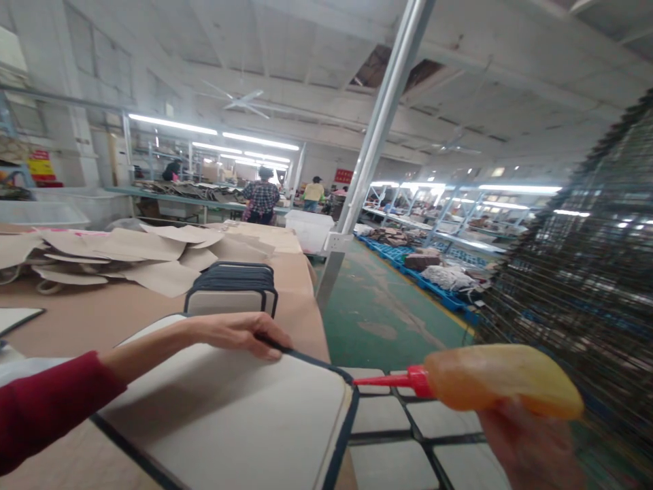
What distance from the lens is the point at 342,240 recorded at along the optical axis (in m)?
0.732

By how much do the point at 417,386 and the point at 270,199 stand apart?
303.6cm

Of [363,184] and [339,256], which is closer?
[363,184]

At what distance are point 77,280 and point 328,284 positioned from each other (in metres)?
0.856

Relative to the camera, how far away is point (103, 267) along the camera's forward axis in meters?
0.761

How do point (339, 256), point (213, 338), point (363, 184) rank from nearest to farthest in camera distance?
point (213, 338)
point (363, 184)
point (339, 256)

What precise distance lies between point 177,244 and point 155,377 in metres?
0.834

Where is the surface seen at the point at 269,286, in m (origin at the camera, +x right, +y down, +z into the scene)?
(-0.124, 0.120, 0.453)

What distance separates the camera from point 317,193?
6.100m

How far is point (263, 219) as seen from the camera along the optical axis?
3127 mm

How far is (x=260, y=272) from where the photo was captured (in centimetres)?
51.0

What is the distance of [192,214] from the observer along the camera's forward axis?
3.930 m

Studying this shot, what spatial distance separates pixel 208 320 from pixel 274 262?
41.77 inches

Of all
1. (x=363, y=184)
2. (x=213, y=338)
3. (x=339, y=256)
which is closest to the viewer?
(x=213, y=338)

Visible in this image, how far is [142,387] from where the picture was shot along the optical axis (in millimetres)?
215

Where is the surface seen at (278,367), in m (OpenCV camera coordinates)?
(-0.052, 0.176, 0.224)

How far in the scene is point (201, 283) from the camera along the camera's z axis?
0.412 metres

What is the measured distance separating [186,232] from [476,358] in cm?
112.0

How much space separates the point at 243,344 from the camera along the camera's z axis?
0.217 m

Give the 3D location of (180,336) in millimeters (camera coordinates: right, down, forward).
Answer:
(-144, 120, 201)

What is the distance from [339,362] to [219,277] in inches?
52.64

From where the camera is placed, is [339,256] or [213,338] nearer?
[213,338]
